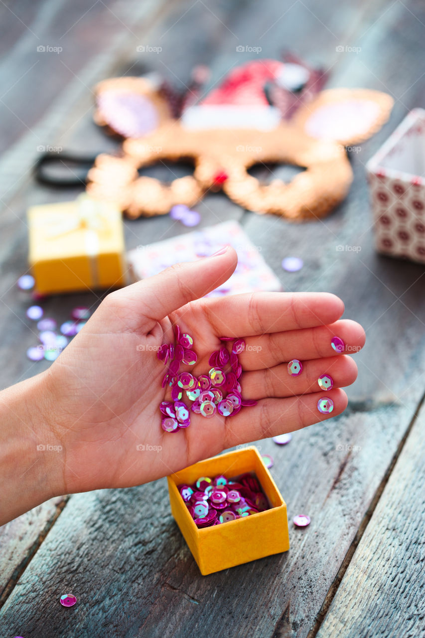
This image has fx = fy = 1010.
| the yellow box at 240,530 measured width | 0.06 m |
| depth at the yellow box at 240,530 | 0.54 m |
